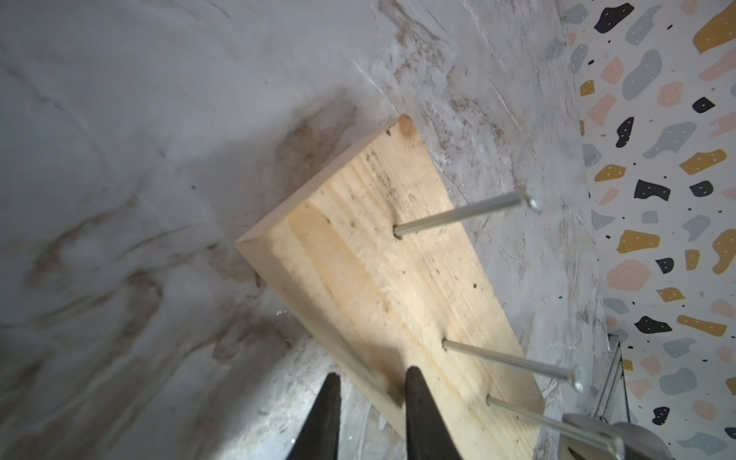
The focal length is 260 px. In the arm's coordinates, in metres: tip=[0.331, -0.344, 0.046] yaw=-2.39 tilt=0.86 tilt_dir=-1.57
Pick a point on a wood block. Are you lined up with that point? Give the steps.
Wood block: at (381, 294)
Going straight down, the gripper lands at: (363, 386)
Gap right in the image ≈ 0.000 m
Gap up in the image ≈ 0.032 m
Image right, in the arm's axes = (cos(yaw), sin(yaw)) = (cos(-2.39), sin(-2.39)) = (-0.731, -0.683)
Image up, in the arm's axes = (-sin(yaw), cos(yaw)) = (0.683, -0.731)
Move = gap right × image right + gap up × image up = 0.000 × (-0.731, -0.683) + 0.032 × (0.683, -0.731) = (0.022, -0.023) m
New position = tip + move = (0.331, -0.344) + (0.022, -0.023) = (0.353, -0.367) m
Distance to move = √(0.022² + (-0.023)²) = 0.032 m
Lined up (within 0.02 m)? 0.032 ≥ 0.02, so no
